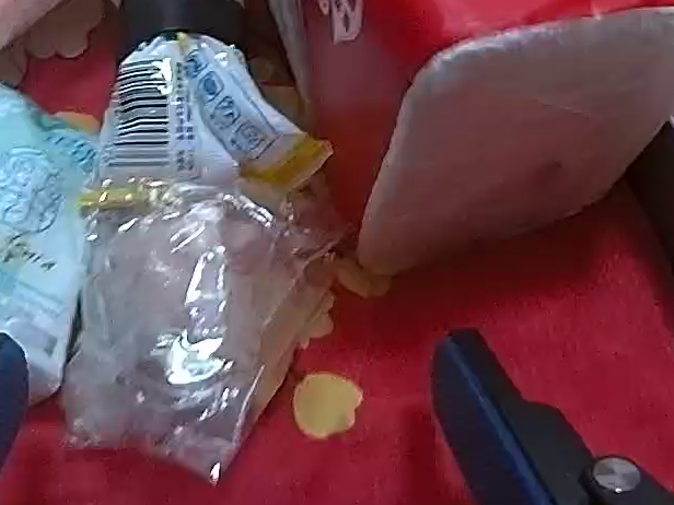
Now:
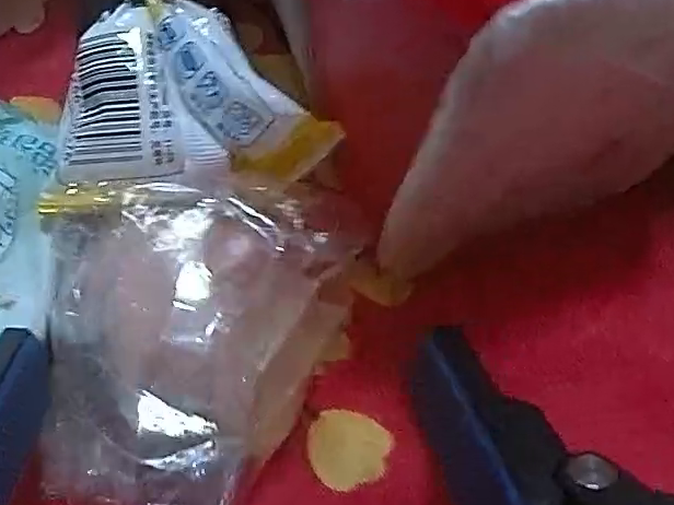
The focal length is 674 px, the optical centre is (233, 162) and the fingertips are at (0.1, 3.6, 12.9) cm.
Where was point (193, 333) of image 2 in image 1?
[208, 302]
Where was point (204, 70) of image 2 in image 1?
[222, 95]
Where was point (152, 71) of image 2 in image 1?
[180, 94]
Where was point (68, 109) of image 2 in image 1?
[107, 122]
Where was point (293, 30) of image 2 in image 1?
[297, 65]
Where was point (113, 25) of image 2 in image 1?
[148, 54]
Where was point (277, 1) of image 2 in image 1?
[285, 41]
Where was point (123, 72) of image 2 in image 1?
[155, 93]
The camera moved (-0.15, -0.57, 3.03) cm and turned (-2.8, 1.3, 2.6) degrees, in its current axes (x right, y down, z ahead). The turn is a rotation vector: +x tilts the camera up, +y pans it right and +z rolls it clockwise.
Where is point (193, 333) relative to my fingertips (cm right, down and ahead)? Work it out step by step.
Match in image 1: (208, 302)
Lens distortion: small
Corrected for the turn = (208, 302) rotated by (2.8, -1.3, -2.6) degrees = (199, 269)
Shift in y = 269 - 333 = -64 px
Pixels from centre = 269 - 162 = 107 px
Depth = (focal length * move down - pixels from centre * move ahead) / shift = (674 * (-0.57) - 107 * 3.03) / (-64) = (-384.18 - 324.21) / (-64) = -708.39 / (-64) = 11.1 cm
Right of the camera = (x - centre x) * depth / focal length = (193 - 233) * 11.1 / 674 = -0.7 cm
Down from the camera = (y - centre y) * depth / focal length = (333 - 162) * 11.1 / 674 = 2.8 cm
Offset = (right, down, depth) - fingertips = (-0.7, 2.8, 11.1) - (0.1, 3.6, 12.9) = (-0.8, -0.8, -1.8) cm
Would the fingertips close on that exact spot? maybe
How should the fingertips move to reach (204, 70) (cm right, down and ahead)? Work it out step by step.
Match in image 1: (222, 95)
Lens distortion: small
Corrected for the turn = (222, 95) rotated by (2.8, -1.3, -2.6) degrees = (203, 62)
Shift in y = 62 - 70 = -8 px, too small to triangulate
Depth by eye ≈ 13.4 cm
Right of the camera = (x - centre x) * depth / focal length = (204 - 233) * 13.4 / 674 = -0.6 cm
Down from the camera = (y - centre y) * depth / focal length = (70 - 162) * 13.4 / 674 = -1.8 cm
Offset = (right, down, depth) - fingertips = (-0.6, -1.8, 13.4) - (0.1, 3.6, 12.9) = (-0.7, -5.4, 0.5) cm
Would the fingertips close on that exact spot? no
